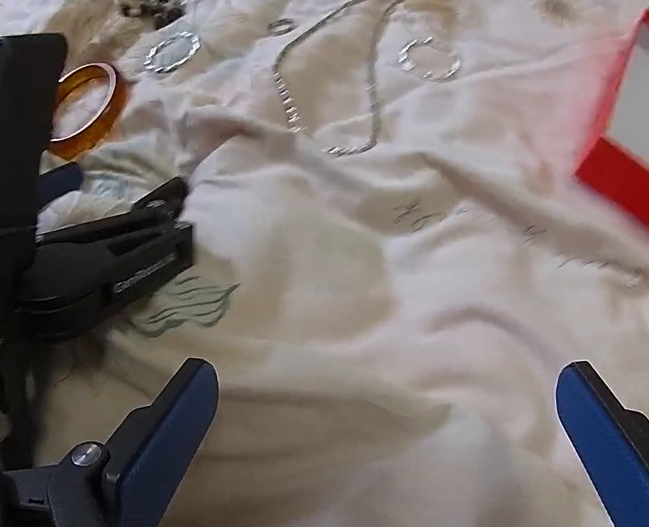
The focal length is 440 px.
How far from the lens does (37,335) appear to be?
12.8cm

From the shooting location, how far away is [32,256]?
127 mm

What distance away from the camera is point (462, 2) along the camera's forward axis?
0.290 metres

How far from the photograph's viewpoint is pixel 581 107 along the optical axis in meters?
0.239

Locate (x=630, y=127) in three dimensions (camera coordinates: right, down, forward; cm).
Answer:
(20.5, -9.1, 23.2)

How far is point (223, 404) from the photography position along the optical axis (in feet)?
0.513

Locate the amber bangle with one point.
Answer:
[93, 105]

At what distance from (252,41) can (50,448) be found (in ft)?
0.914

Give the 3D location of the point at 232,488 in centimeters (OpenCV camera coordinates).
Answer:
(-3.7, 8.4, 14.7)

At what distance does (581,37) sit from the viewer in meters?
0.270

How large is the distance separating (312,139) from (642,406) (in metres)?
0.215

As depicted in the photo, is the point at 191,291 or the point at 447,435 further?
the point at 191,291

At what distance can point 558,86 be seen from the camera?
0.247 m

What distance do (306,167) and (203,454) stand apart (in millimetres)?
143

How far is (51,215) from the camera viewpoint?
8.01 inches

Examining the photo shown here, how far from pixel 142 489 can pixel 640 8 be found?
0.506 metres

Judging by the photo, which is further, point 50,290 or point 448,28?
point 448,28

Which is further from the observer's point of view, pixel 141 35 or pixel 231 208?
pixel 141 35
